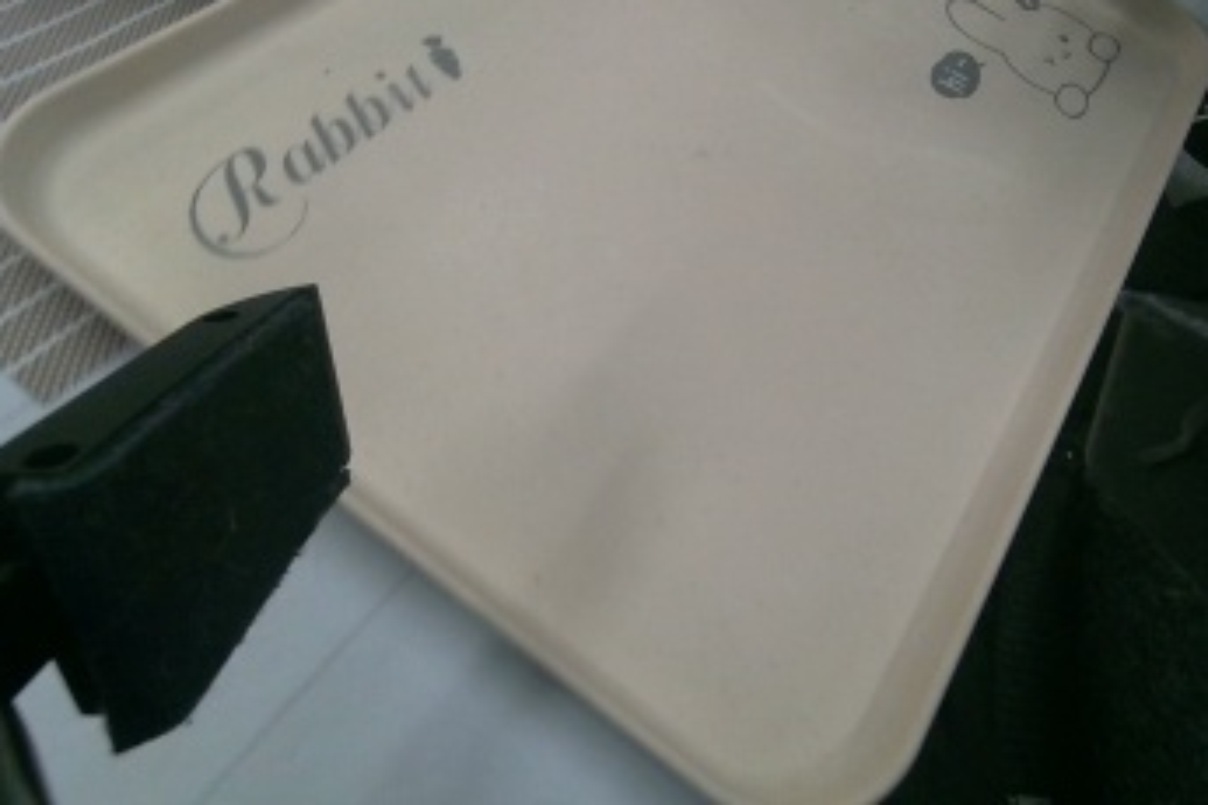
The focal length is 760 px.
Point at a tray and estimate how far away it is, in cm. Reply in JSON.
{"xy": [709, 218], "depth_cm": 23.5}
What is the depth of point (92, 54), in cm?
21.9
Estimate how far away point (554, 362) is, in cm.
20.1
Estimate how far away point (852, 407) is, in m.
0.21
